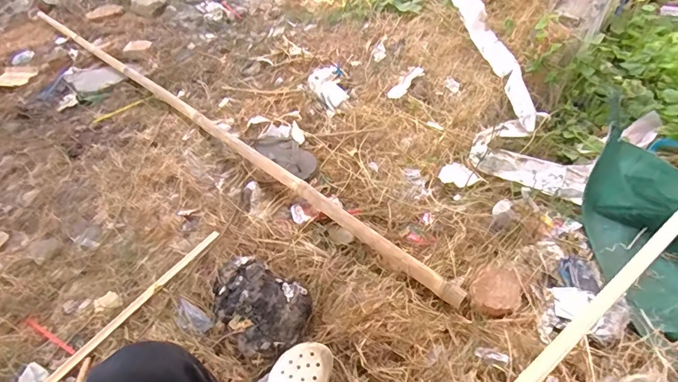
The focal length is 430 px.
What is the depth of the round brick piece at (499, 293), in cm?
88.0
